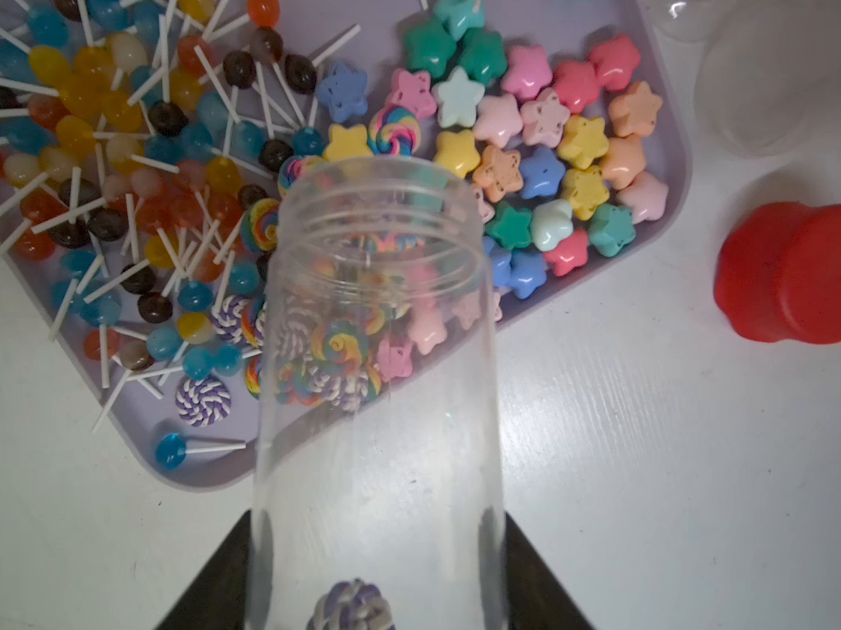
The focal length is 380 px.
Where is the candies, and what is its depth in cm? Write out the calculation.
Position in the image: (538, 141)
Edge pixels: (527, 101), (559, 143)
Size in pixels = √((559 - 527)² + (143 - 101)²) = 53 px
Physical size ≈ 2.3 cm
Depth = focal length · physical size / size in pixels = 380 · 2.3 / 53 = 16.5 cm
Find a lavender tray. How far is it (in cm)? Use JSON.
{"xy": [200, 478], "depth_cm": 19.7}
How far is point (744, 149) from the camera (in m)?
0.20
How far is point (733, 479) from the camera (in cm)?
22.9
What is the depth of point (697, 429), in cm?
22.2
